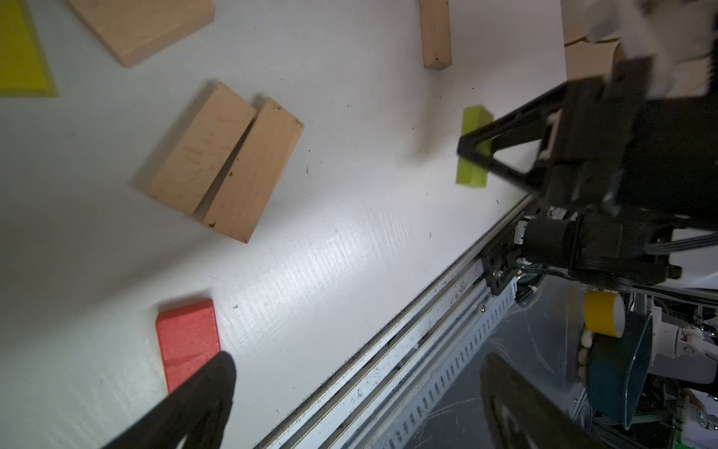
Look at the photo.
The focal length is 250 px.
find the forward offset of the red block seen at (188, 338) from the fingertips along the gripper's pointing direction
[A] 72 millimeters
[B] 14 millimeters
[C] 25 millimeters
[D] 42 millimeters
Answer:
[D]
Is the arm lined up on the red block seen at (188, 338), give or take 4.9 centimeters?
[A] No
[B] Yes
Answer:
[A]
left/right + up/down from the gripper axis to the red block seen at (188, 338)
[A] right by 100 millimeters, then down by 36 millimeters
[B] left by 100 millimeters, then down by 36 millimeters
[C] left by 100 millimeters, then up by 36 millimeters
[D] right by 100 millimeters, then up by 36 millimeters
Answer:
[B]
